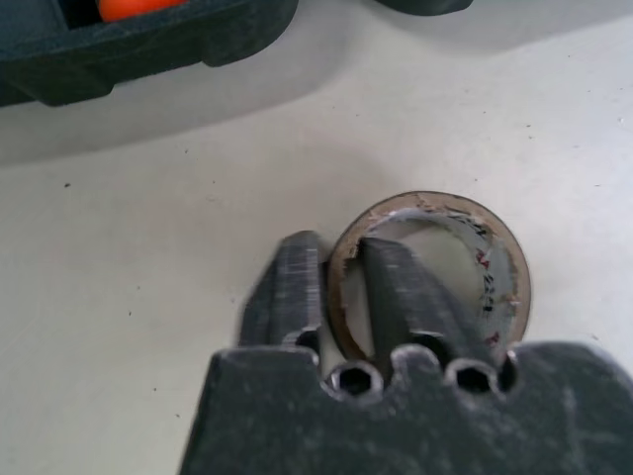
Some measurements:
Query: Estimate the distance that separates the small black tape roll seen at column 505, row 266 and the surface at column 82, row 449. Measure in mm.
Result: Approximately 123 mm.
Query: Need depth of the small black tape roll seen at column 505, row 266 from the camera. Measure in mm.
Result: Looks like 103 mm.
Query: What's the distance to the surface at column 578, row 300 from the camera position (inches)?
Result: The surface at column 578, row 300 sits about 4.2 in away.
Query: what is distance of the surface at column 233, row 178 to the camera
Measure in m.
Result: Depth: 0.111 m.
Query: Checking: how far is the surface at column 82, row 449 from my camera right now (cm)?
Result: I'd say 10.3 cm.
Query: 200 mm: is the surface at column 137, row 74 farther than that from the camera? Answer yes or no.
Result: no
